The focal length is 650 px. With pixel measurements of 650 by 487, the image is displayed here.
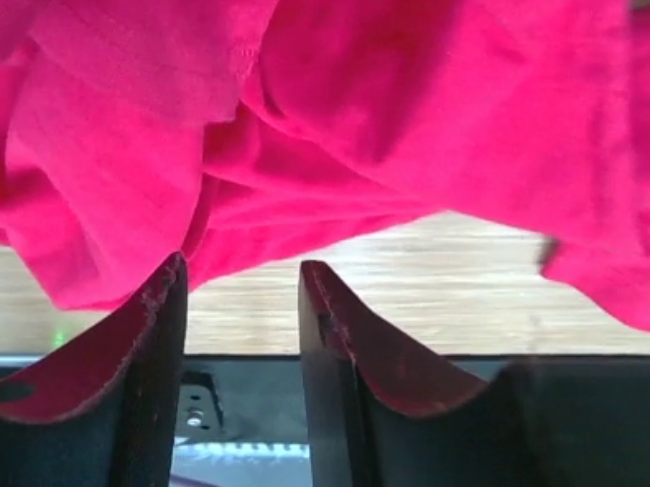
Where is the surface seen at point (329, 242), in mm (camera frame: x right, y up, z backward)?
(2, 1, -281)

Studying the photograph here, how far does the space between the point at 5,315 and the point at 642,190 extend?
0.989 ft

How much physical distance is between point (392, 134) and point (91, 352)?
0.124m

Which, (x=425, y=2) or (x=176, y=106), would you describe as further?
(x=425, y=2)

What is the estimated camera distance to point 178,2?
13.9cm

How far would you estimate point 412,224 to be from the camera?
27.9cm

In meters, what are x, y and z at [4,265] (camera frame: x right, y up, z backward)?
(-0.155, -0.011, -0.301)

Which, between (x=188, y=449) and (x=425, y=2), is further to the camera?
(x=188, y=449)

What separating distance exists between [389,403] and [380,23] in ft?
0.483

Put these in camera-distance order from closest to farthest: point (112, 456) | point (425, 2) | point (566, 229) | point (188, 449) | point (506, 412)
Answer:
point (506, 412), point (112, 456), point (425, 2), point (566, 229), point (188, 449)

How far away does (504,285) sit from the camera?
0.314 meters

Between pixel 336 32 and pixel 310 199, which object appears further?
pixel 310 199

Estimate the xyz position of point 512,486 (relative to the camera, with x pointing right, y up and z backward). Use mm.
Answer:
(11, -14, -41)

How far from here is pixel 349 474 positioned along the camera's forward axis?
7.8 cm

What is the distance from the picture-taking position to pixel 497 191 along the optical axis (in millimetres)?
205

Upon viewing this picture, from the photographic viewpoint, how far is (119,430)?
6.8 centimetres

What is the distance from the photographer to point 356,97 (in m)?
0.194

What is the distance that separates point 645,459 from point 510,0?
0.137 metres

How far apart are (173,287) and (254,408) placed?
0.978ft

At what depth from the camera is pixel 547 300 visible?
32.4 centimetres

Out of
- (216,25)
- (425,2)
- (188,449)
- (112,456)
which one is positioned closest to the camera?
(112,456)

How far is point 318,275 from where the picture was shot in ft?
0.429
